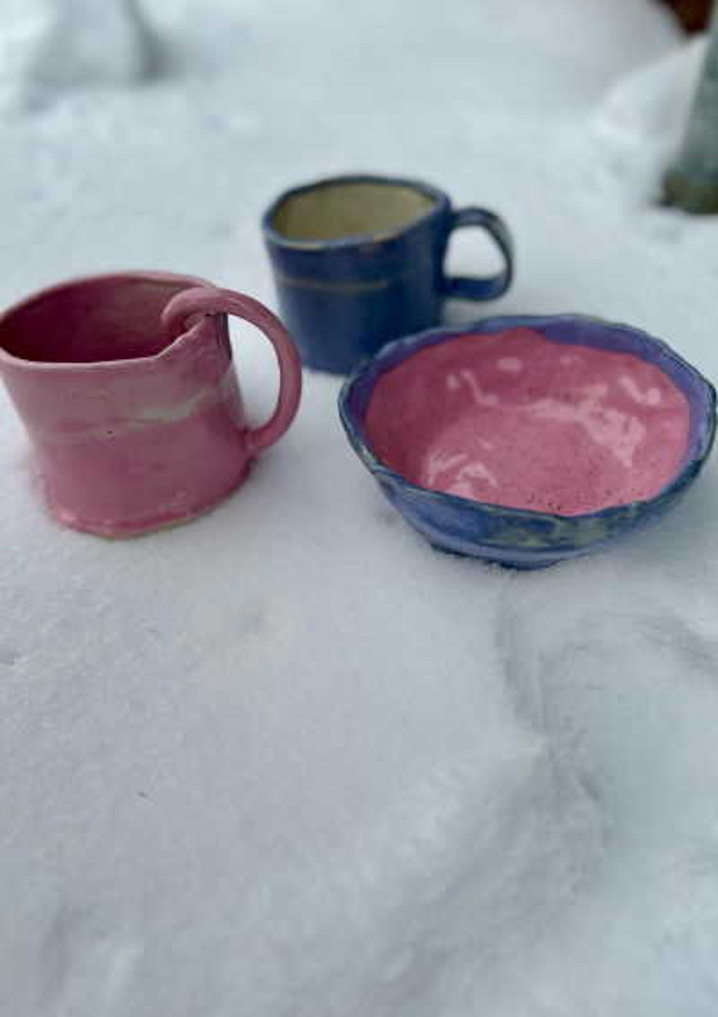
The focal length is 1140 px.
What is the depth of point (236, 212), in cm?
74.3
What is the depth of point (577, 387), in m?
0.53
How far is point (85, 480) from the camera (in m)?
0.49
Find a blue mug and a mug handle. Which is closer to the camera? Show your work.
Blue mug: at (368, 265), depth ≈ 53.9 cm
Mug handle: at (268, 327), depth ≈ 48.4 cm
Comparison: 48.4 < 53.9
Answer: mug handle
